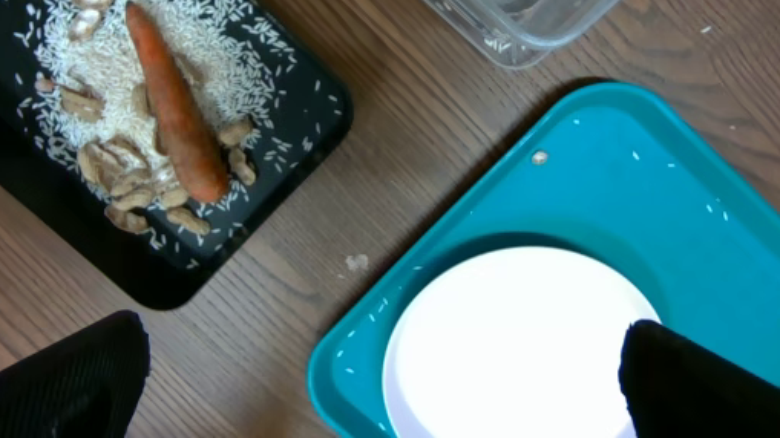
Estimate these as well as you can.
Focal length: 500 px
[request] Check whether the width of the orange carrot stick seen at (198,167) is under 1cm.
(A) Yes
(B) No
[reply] B
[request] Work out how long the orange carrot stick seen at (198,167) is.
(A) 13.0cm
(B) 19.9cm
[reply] A
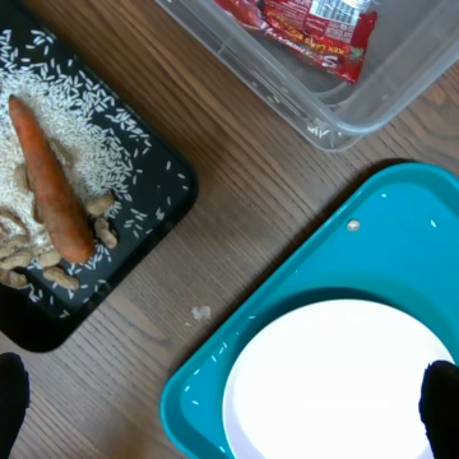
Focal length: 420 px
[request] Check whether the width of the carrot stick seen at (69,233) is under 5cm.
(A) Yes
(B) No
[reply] A
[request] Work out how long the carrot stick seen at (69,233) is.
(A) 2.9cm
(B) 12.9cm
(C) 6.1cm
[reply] B
